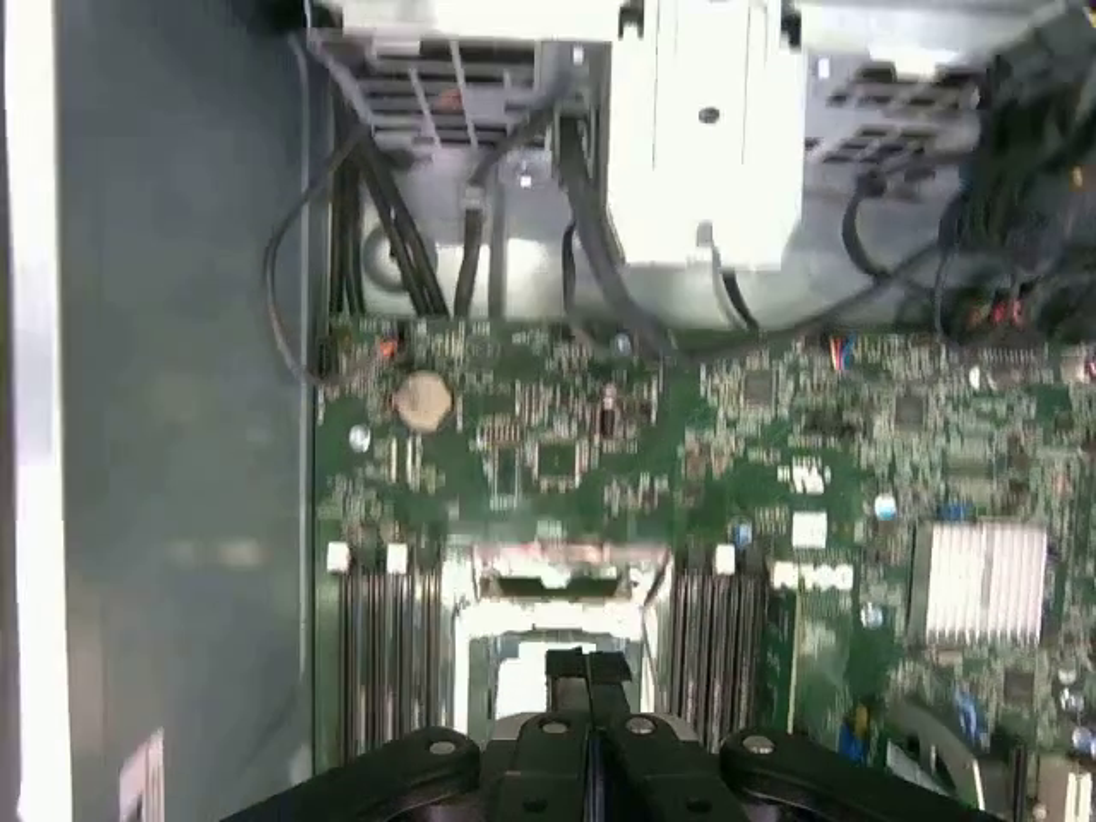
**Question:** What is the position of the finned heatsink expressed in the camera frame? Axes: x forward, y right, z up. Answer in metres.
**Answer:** (0.250, 0.162, -0.061)

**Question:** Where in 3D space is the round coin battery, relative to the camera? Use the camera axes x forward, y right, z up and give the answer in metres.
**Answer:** (0.244, -0.045, 0.007)

